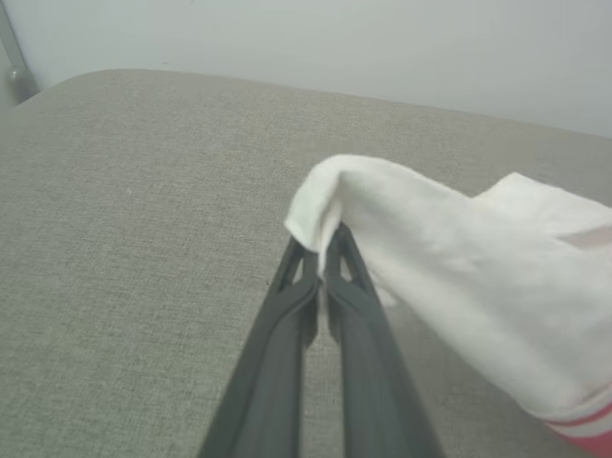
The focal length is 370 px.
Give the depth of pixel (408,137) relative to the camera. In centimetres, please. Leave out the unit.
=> 37
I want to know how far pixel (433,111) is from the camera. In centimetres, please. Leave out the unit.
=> 44
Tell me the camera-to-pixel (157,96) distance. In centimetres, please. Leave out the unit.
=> 42
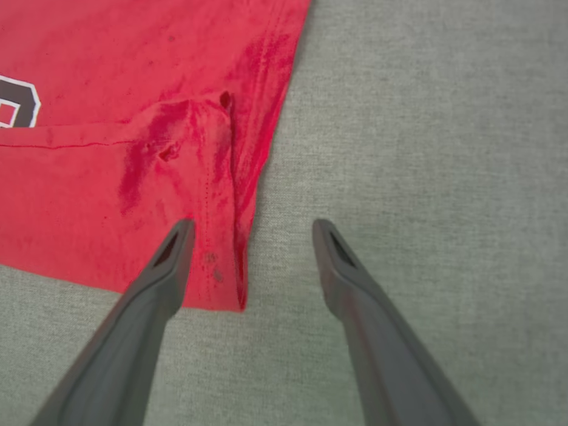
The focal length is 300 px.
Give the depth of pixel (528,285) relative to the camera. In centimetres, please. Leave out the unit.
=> 14
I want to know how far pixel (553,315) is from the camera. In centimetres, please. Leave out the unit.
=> 14
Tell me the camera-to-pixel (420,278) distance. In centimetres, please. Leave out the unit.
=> 14
